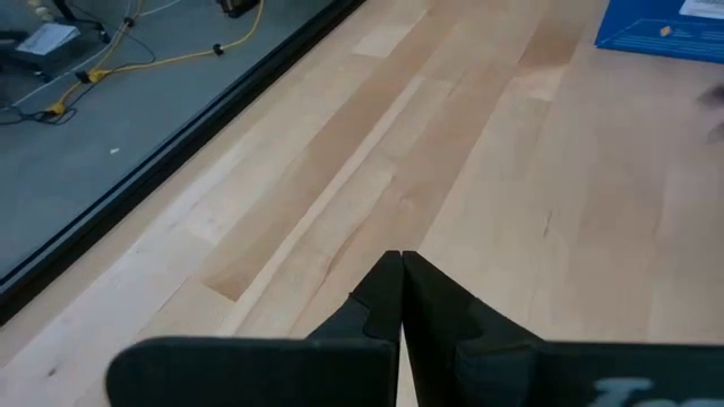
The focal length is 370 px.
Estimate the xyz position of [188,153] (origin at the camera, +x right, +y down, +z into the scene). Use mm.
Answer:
(-168, -52, 347)

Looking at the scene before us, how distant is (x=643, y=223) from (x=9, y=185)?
2.239 meters

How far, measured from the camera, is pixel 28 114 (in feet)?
6.443

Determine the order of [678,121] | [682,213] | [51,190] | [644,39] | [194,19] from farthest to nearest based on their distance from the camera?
[194,19] → [51,190] → [644,39] → [678,121] → [682,213]

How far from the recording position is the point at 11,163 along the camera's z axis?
1.712 m

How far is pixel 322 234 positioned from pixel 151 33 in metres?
2.834

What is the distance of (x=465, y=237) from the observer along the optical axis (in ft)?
0.843

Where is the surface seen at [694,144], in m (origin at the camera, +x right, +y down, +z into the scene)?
(0.260, -0.050, 0.287)

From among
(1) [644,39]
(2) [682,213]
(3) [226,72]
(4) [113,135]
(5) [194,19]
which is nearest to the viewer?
(2) [682,213]

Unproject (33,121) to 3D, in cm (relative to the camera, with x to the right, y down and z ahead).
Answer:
(-175.9, -45.6, 192.3)

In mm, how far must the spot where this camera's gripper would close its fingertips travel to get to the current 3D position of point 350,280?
142

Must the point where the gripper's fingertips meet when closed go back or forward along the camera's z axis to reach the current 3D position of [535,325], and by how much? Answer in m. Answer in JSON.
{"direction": "forward", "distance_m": 0.106}

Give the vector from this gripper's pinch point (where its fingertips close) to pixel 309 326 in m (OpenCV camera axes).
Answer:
(-0.045, 0.056, 0.121)

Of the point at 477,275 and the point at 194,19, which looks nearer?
the point at 477,275

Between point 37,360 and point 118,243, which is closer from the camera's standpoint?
point 37,360

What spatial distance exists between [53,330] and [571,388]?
325 mm

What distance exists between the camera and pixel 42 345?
24.4cm

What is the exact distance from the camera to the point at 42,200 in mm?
1536

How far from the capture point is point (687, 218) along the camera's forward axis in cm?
24.7

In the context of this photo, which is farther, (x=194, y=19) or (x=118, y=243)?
(x=194, y=19)

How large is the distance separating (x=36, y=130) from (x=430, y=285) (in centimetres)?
250.3

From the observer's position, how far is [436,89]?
14.46 inches

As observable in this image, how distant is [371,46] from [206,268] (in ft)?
1.031

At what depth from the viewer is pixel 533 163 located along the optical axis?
0.293m

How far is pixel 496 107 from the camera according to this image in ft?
1.118

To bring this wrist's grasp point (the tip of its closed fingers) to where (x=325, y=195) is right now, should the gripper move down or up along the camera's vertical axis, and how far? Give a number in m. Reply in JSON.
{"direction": "up", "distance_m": 0.029}

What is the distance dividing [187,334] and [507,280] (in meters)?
0.210
